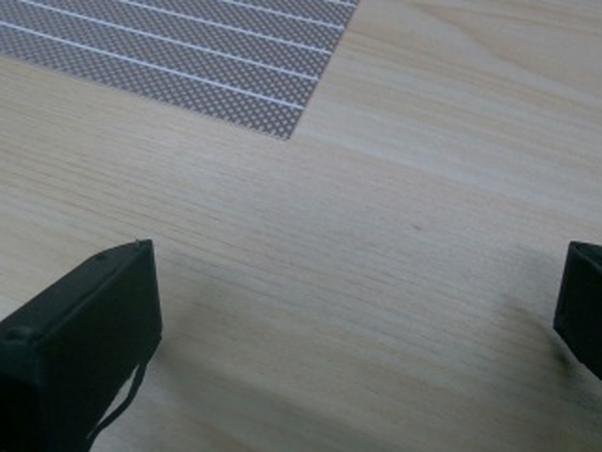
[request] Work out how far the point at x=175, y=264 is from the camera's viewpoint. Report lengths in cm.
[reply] about 10.9 centimeters
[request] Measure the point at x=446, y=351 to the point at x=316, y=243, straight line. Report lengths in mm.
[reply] about 42 millimeters
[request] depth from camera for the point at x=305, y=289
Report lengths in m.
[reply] about 0.104 meters
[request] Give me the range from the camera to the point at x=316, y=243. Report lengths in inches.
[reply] about 4.3 inches
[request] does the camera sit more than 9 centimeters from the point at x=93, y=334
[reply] no
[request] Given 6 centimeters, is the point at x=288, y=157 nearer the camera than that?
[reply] no
